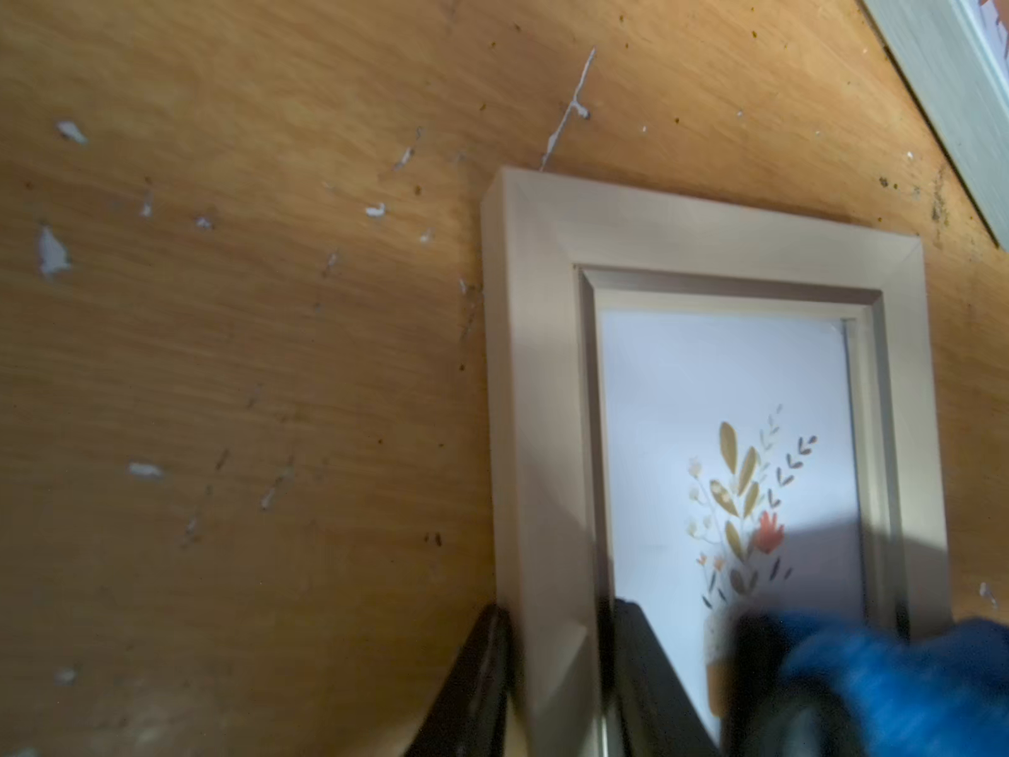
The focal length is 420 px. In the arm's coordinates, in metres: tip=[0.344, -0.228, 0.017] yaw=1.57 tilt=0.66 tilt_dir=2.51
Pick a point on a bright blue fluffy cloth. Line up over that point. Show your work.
Bright blue fluffy cloth: pixel (897, 682)
Spot straight below the gripper: (549, 620)
Offset right in the image ~ 0.071 m
Offset up in the image ~ -0.013 m
Image right, in the arm's axes = (cos(yaw), sin(yaw)) = (cos(1.57), sin(1.57)) = (0.001, 1.000)
Image up, in the arm's axes = (-sin(yaw), cos(yaw)) = (-1.000, 0.001)
Move = offset right * image right + offset up * image up = 0.071 * (0.001, 1.000) + (-0.013) * (-1.000, 0.001) = (0.013, 0.071) m
Target = tip + move = (0.344, -0.228) + (0.013, 0.071) = (0.357, -0.157) m
Length of the move = sqrt(0.013**2 + 0.071**2) = 0.072 m
Lined up before moving (within 0.02 m)? 0.072 >= 0.02, so no
